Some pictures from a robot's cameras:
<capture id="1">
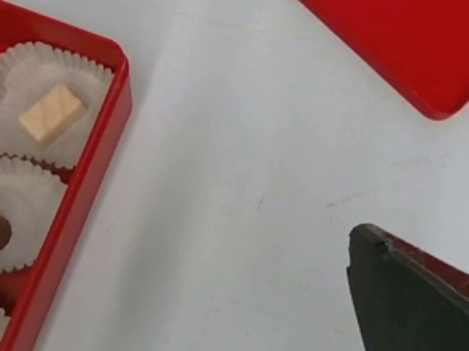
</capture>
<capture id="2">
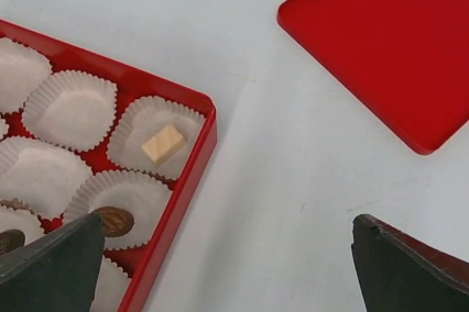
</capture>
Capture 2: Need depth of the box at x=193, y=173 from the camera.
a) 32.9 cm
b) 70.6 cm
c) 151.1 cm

a

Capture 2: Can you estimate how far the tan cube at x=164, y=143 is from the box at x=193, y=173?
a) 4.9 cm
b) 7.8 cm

a

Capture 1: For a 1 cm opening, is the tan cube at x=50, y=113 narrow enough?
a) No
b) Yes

a

